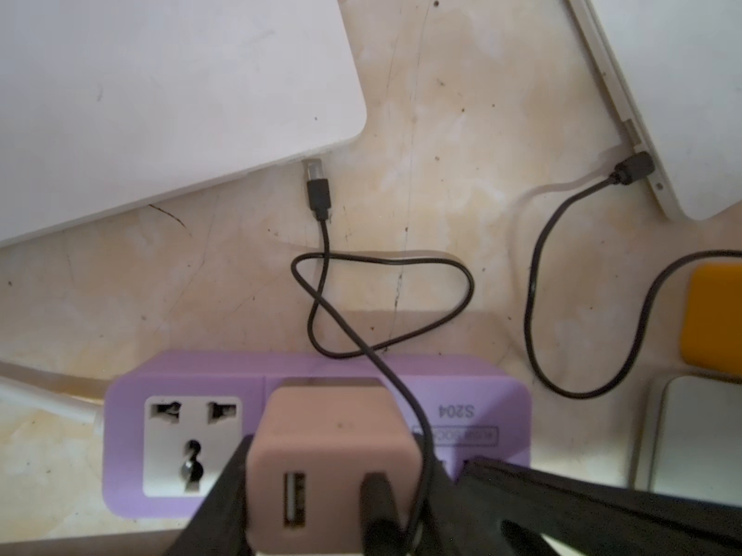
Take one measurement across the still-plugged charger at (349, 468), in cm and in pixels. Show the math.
Real size ≈ 4.0 cm
Edges: (245, 470), (420, 468)
Size in the image = sqrt((420 - 245)^2 + (470 - 468)^2) = 175 px
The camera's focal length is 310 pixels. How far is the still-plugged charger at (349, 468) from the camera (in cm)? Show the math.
Depth = focal length * real size / size in the image = 310 * 4.0 / 175 = 7.1 cm
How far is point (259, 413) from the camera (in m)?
0.110
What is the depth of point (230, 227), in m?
0.140
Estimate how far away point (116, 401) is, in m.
0.107
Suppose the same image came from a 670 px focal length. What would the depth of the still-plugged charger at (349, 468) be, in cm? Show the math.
Depth = focal length * real size / size in the image = 670 * 4.0 / 175 = 15.3 cm
